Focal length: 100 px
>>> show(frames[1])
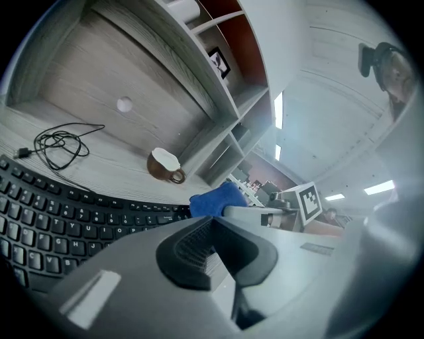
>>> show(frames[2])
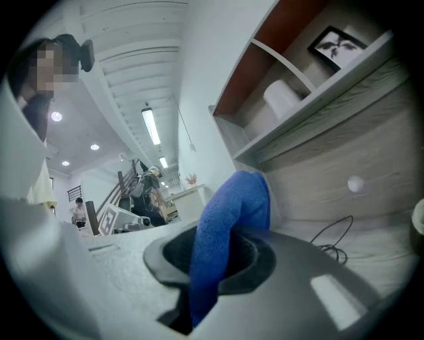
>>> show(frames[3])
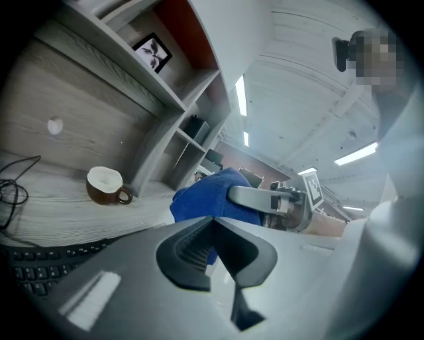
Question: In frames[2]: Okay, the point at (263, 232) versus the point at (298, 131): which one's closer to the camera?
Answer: the point at (263, 232)

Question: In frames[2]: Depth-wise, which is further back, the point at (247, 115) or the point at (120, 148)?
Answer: the point at (120, 148)

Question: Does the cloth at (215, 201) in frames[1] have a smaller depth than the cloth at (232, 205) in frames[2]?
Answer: no

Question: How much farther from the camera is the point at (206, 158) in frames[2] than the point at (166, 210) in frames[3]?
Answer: 30.7 inches

